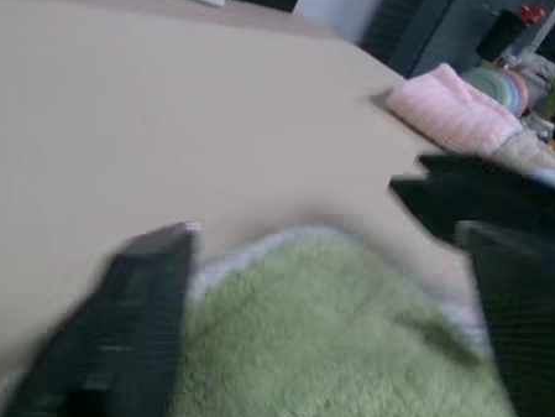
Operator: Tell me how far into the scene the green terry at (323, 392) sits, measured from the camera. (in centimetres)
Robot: The green terry at (323, 392) sits about 13.1 cm away.
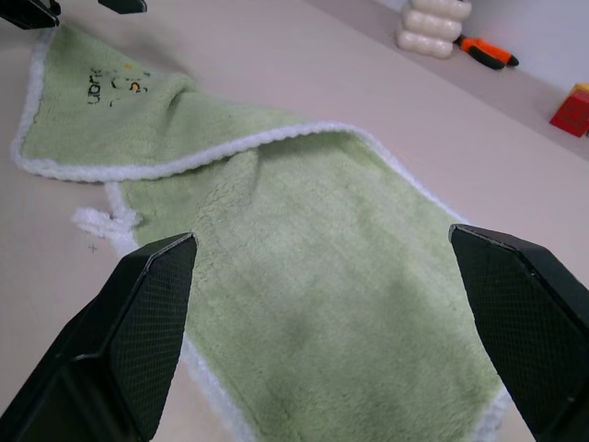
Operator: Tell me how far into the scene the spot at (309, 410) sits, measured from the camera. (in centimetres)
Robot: The spot at (309, 410) sits about 16.3 cm away.
